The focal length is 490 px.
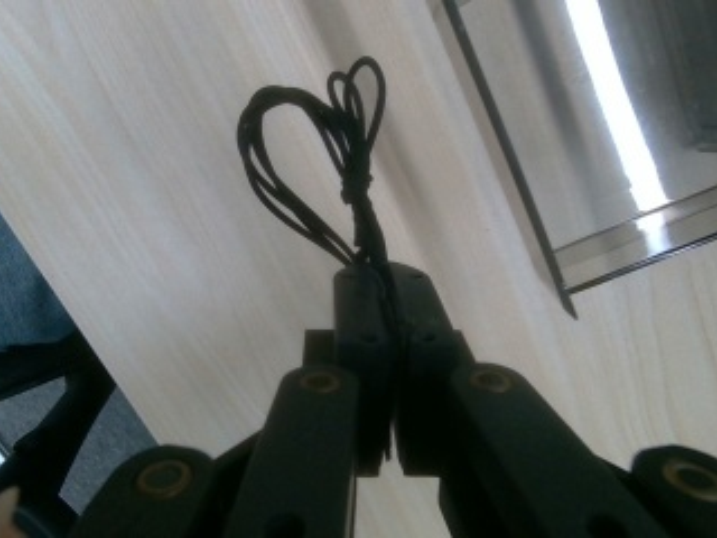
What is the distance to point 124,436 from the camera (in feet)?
3.19

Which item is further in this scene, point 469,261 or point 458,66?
point 469,261

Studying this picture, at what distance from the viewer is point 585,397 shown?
0.781 feet

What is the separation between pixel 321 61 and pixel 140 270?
0.12 meters

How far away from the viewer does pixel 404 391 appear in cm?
8.2

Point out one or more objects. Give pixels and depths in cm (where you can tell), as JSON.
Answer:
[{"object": "thin black cord", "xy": [330, 158]}, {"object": "worktop", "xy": [173, 225], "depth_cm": 21.2}, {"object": "smoky clear box", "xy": [644, 146]}]

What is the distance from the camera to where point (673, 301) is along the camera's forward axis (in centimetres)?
22.3

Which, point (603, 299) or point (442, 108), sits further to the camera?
point (603, 299)

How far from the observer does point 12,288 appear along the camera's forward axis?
0.25m

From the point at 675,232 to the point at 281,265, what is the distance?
0.17 meters

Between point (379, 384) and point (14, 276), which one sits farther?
point (14, 276)

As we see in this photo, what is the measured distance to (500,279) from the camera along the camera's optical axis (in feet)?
0.72

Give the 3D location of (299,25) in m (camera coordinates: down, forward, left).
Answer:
(-0.094, 0.187, 0.023)

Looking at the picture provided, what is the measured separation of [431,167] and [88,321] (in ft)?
0.57

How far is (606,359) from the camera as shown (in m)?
0.23

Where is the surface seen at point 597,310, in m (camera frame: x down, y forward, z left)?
(0.019, 0.224, -0.107)

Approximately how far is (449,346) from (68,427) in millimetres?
431

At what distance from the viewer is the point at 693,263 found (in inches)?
8.57
